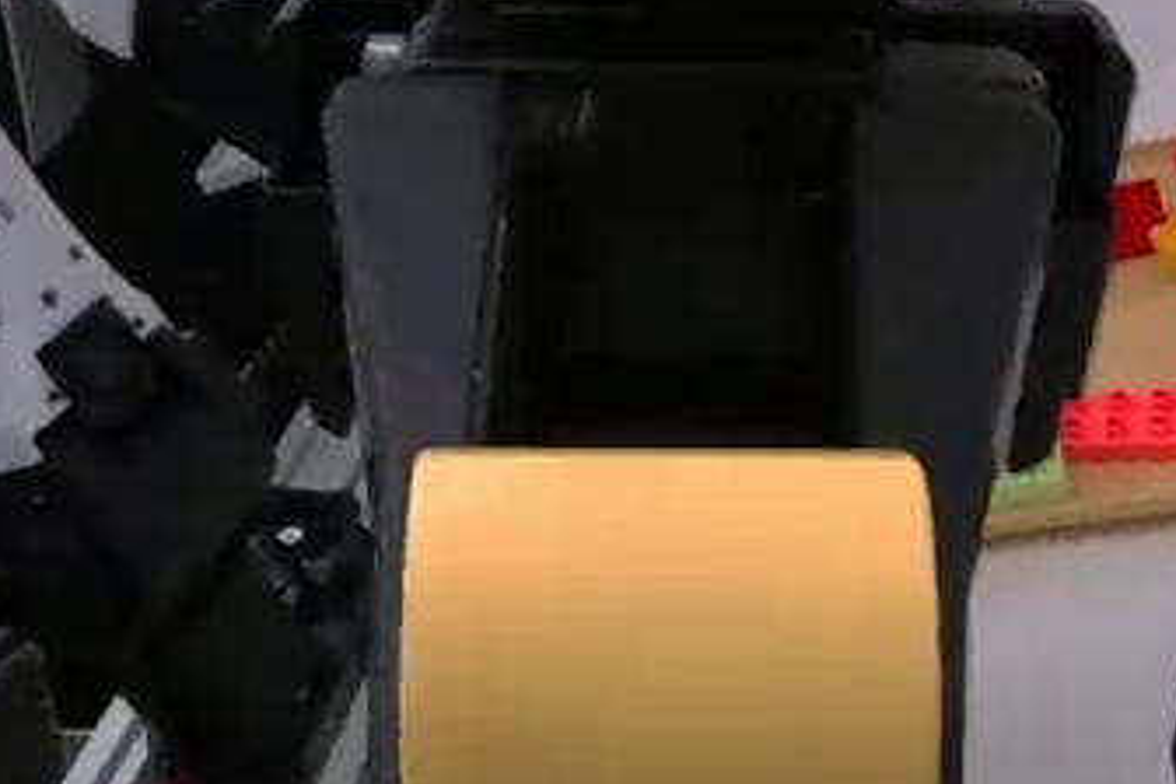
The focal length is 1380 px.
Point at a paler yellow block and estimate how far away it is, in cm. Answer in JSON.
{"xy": [673, 687], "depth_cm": 7.6}
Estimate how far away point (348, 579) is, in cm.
54.2
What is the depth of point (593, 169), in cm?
14.9
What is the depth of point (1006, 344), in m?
0.122
